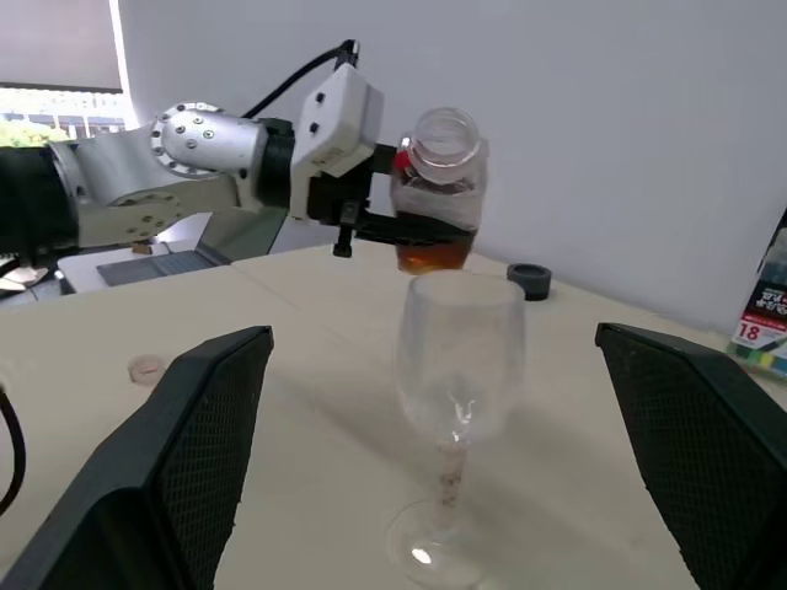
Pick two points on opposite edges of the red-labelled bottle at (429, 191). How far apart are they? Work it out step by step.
Real span: about 5.6 cm
Edges: (390, 191), (485, 191)
Span in the image = 485 - 390 = 95 px
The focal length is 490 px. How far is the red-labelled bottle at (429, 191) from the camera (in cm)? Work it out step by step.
Depth = focal length * real span / span in the image = 490 * 5.6 / 95 = 28.9 cm
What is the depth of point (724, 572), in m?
0.065
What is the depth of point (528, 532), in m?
0.307
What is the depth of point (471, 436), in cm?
24.7
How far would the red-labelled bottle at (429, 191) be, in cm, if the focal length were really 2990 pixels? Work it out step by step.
Depth = focal length * real span / span in the image = 2990 * 5.6 / 95 = 176.3 cm
